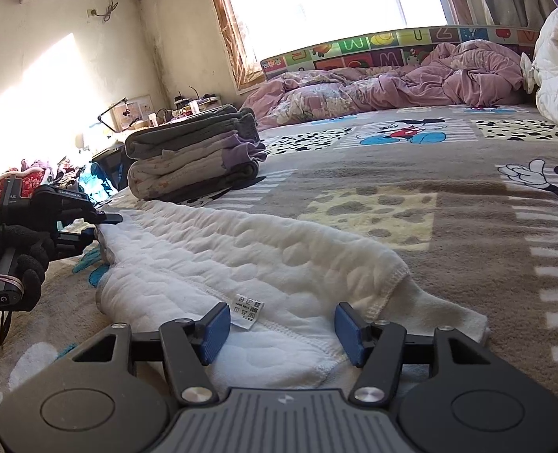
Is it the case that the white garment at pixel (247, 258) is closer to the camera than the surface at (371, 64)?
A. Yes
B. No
A
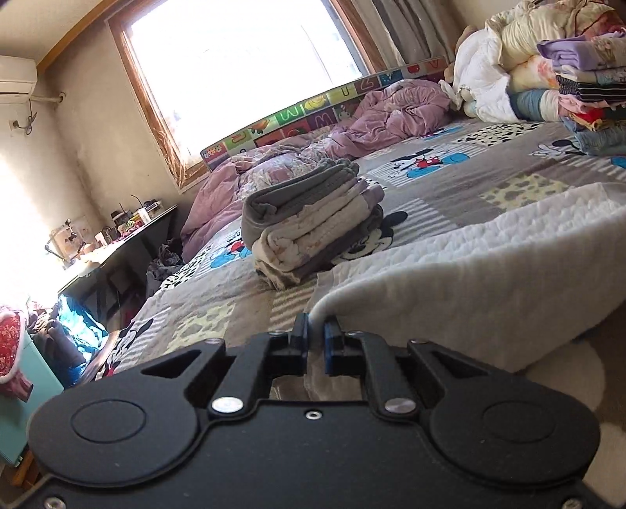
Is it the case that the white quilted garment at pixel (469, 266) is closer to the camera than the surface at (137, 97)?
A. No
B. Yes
B
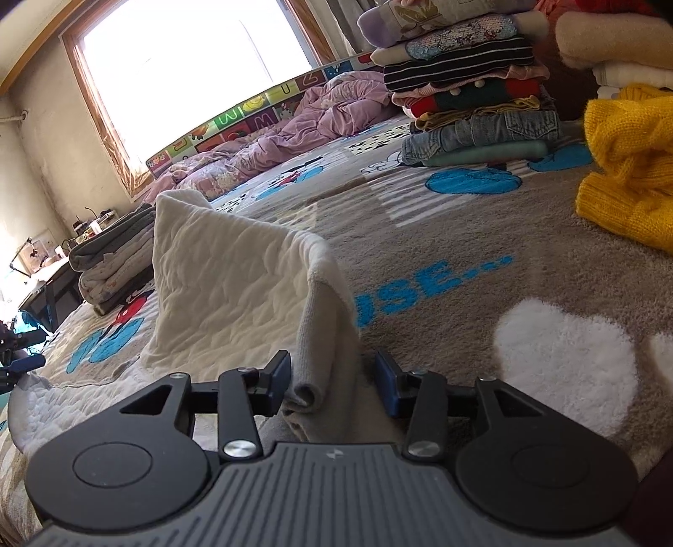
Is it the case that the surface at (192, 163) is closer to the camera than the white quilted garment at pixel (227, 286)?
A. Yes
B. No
B
